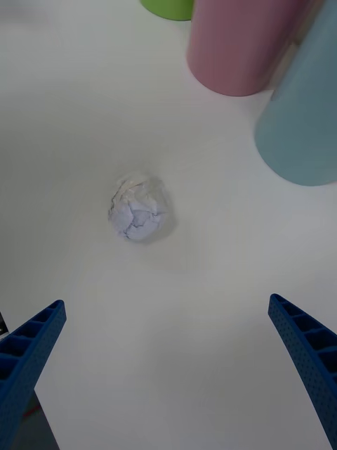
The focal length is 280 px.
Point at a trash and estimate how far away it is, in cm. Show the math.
Pixel: (137, 207)
Endpoints: (128, 239), (149, 177)
Apparent size = √((149 - 128)² + (239 - 177)²) = 65 px
True size ≈ 7.4 cm
Distance = focal length · true size / apparent size = 280 · 7.4 / 65 = 31.9 cm
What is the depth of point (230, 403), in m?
0.306
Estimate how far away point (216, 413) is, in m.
0.302
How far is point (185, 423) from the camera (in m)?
0.296
